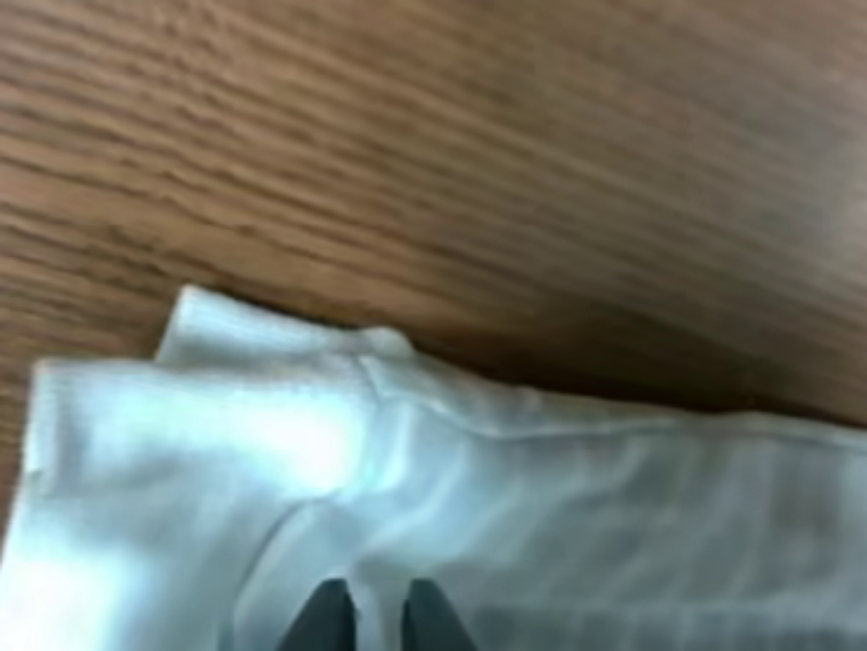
[INFO] distance from fingertips to the garment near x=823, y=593: 0.10 m
